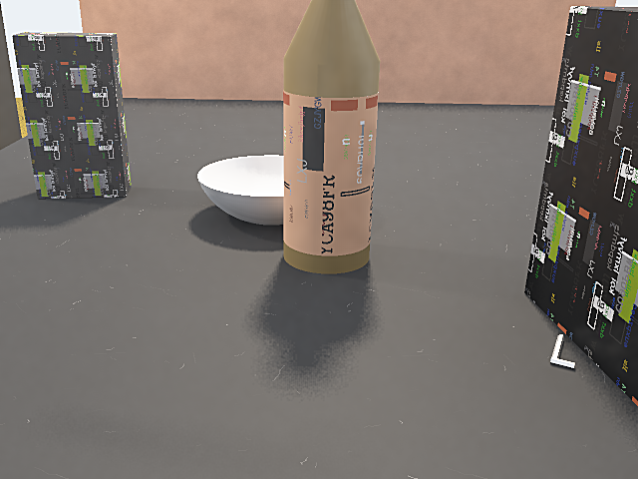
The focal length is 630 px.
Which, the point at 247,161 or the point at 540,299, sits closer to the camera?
the point at 540,299

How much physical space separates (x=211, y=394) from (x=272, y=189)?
1.087ft

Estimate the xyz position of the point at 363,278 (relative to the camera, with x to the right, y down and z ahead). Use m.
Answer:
(0.033, 0.030, 0.473)

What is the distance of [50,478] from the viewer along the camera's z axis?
0.28m

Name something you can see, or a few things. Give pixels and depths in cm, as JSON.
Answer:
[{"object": "hex key", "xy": [557, 353], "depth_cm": 37.5}, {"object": "box", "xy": [74, 114], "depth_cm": 60.1}]

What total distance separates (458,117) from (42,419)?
2.928 ft

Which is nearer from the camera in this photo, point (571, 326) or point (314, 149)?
point (571, 326)

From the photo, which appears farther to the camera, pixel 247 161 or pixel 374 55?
pixel 247 161

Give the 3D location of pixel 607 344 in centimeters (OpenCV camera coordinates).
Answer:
(16.5, 6.0, 35.8)

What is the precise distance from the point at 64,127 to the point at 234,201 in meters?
0.20

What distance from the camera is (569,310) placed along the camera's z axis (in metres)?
0.40

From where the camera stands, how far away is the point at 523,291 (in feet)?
1.50

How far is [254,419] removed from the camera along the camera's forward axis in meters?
0.32

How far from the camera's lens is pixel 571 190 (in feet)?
1.27

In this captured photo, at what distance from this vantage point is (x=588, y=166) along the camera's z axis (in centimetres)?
37.0

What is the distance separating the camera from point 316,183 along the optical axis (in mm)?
453

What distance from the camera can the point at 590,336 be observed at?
37.4 centimetres

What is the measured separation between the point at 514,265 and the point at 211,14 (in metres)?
0.83
